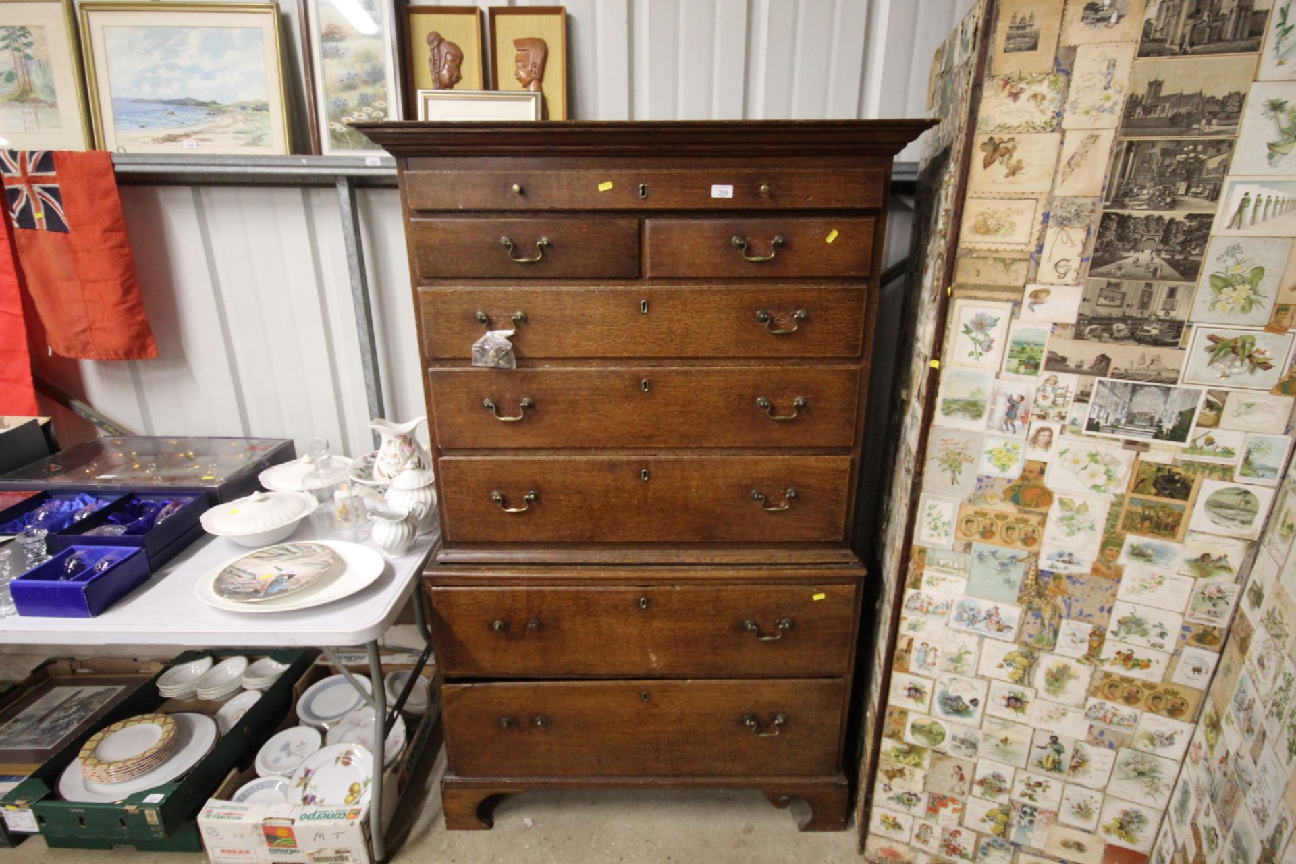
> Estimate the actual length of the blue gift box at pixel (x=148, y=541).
0.239 m
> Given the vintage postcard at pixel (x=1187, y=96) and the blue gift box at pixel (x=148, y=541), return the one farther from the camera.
the blue gift box
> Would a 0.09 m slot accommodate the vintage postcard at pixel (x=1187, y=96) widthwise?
no
